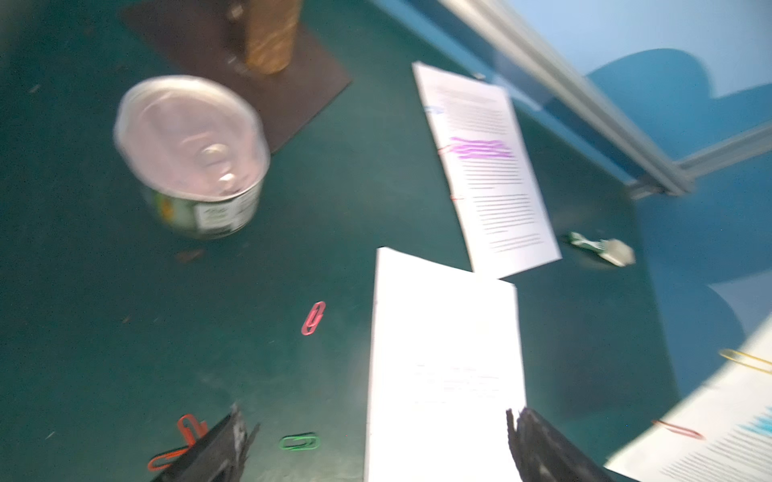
To grab the green paperclip at pixel (304,440), should the gripper head right or left in the camera's view?
left
If the picture loses rows of pixels from its bottom, does the green paperclip at pixel (304,440) outlast the red paperclip at pixel (315,317)?
no
